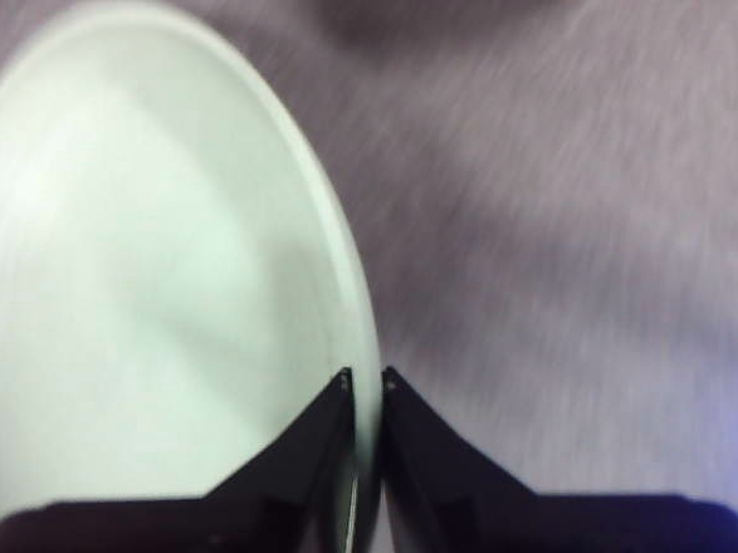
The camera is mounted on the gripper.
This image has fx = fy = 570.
Operator: Which one is closer to the lens, pixel (389, 132) or pixel (286, 326), in this image? Reply in plain English.
Robot: Between pixel (389, 132) and pixel (286, 326), the one that comes first in depth is pixel (286, 326).
Operator: How far does the camera sit from pixel (270, 4), in cm? Reply in plain English.
Robot: From where the picture was taken, pixel (270, 4) is about 20 cm away.
Operator: Determine the distance from pixel (389, 132) to the green plate seen at (146, 259). [cm] Reply in plain English.
Robot: As the crow flies, pixel (389, 132) to the green plate seen at (146, 259) is 9 cm.
Operator: In terms of depth, which comes first from the camera: pixel (35, 141) or pixel (612, 316)? Reply in plain English.
Robot: From the camera's viewpoint, the closer of pixel (35, 141) and pixel (612, 316) is pixel (612, 316).
Operator: Please compute the straight-line distance between pixel (286, 326) and pixel (35, 141). [cm] Reply in plain English.
Robot: Pixel (286, 326) and pixel (35, 141) are 12 cm apart.
Operator: Estimate the camera's range to the green plate seen at (146, 259). [cm] Reply in plain English.
Robot: From where the picture was taken, the green plate seen at (146, 259) is about 19 cm away.
Operator: Give me the depth of pixel (409, 249). [cm] Reply in plain English.
Robot: The image puts pixel (409, 249) at a depth of 19 cm.
